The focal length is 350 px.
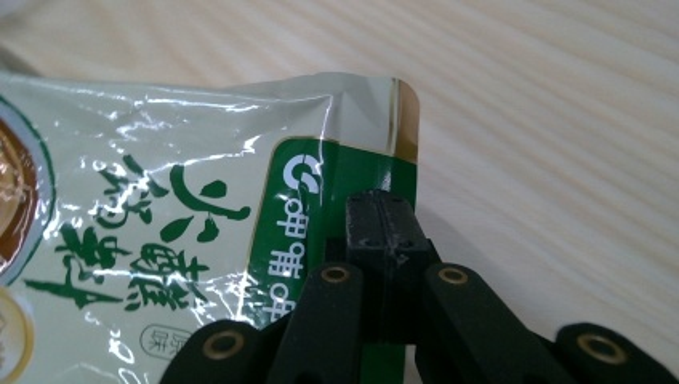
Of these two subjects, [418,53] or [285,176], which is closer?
[285,176]

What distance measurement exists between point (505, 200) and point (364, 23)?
3.31 inches

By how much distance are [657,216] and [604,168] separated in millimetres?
21

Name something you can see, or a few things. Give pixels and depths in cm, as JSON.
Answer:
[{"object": "pouch", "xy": [159, 232], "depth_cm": 9.5}]

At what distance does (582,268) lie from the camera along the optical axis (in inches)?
4.29

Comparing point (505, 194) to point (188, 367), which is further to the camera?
point (505, 194)

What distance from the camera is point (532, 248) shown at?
11.1 cm

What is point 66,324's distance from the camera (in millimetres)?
91

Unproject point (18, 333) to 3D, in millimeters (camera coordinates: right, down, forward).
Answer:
(-83, 37, 90)

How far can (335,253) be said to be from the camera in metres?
0.086

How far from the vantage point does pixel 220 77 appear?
12.9 cm

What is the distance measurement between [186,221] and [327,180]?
1.59 inches

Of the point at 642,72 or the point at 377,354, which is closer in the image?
the point at 377,354

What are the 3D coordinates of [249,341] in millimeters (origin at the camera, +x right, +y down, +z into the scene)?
(-14, 24, 56)

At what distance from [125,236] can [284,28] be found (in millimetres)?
93

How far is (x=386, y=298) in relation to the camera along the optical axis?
0.250 feet

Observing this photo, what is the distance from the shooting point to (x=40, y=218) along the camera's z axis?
0.312 ft

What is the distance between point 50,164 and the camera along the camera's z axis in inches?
3.91
